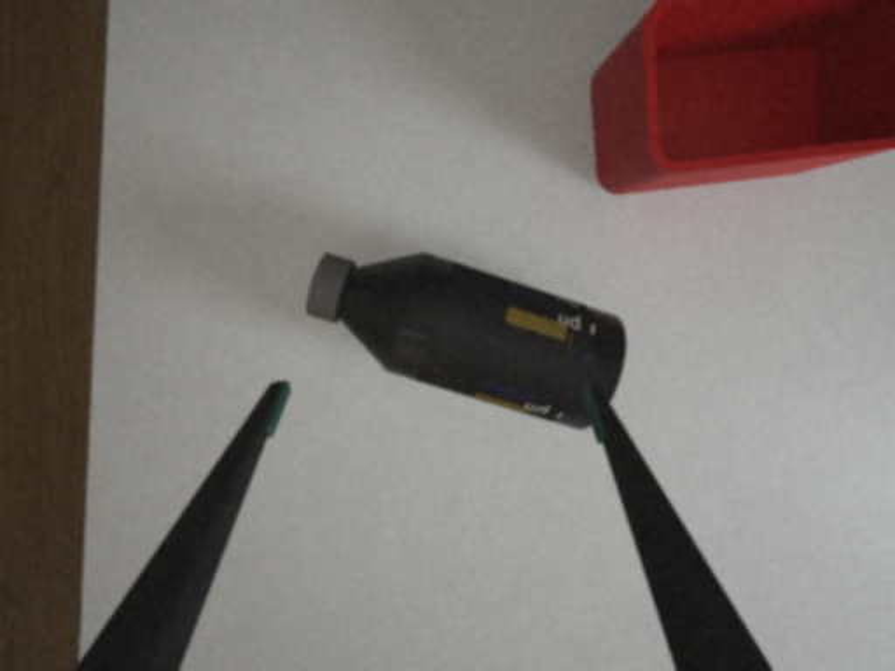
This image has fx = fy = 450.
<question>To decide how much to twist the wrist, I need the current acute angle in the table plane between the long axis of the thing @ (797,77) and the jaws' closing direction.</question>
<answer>About 8 deg.</answer>
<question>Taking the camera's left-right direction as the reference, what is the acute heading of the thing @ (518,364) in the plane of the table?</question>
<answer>About 18 deg.</answer>
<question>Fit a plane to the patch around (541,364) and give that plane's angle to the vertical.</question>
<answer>About 88 deg.</answer>
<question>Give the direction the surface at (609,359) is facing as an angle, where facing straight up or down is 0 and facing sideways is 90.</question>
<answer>About 20 deg.</answer>
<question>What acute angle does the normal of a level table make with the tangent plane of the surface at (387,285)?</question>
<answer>About 50 deg.</answer>
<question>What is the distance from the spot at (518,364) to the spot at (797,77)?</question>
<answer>About 21.0 cm.</answer>
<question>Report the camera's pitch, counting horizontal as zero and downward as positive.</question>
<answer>About 81 deg.</answer>
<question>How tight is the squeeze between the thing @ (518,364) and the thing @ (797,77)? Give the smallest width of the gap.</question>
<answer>About 6.0 cm.</answer>
